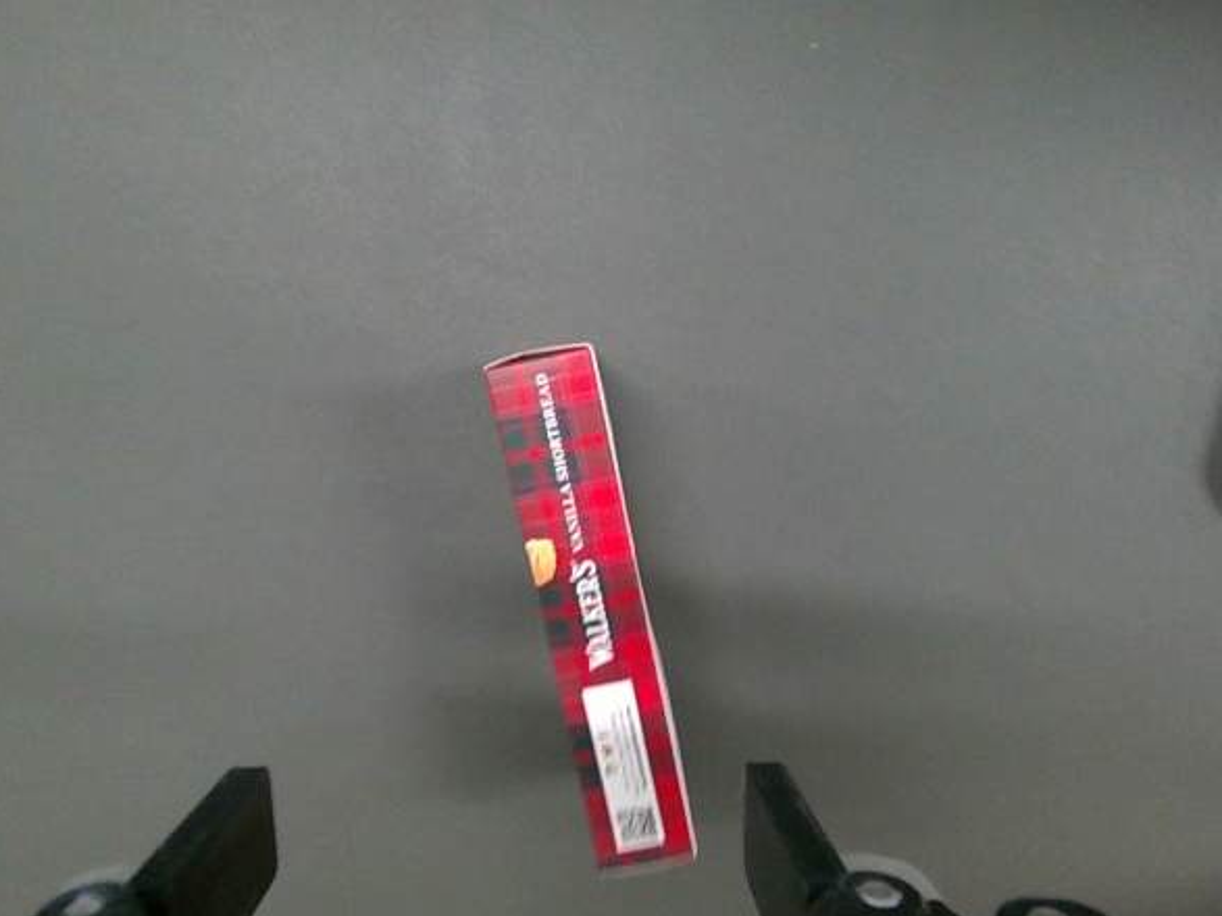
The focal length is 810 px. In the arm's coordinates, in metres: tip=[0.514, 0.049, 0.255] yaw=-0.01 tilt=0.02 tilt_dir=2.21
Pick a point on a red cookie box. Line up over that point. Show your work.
Red cookie box: pixel (588, 608)
Where the gripper would land: (533, 590)
Error right in the picture ≈ 0.020 m
Error up in the picture ≈ -0.008 m
Picture right, in the arm's axes = (cos(yaw), sin(yaw)) = (cos(-0.01), sin(-0.01)) = (1.000, -0.010)
Picture up, in the arm's axes = (-sin(yaw), cos(yaw)) = (0.010, 1.000)
Move = error right * picture right + error up * picture up = 0.020 * (1.000, -0.010) + (-0.008) * (0.010, 1.000) = (0.020, -0.008) m
New position = tip + move = (0.514, 0.049) + (0.020, -0.008) = (0.534, 0.041) m
Length of the move = sqrt(0.020^2 + (-0.008)^2) = 0.022 m
Lined up before moving (within 0.02 m)? 0.022 >= 0.02, so no
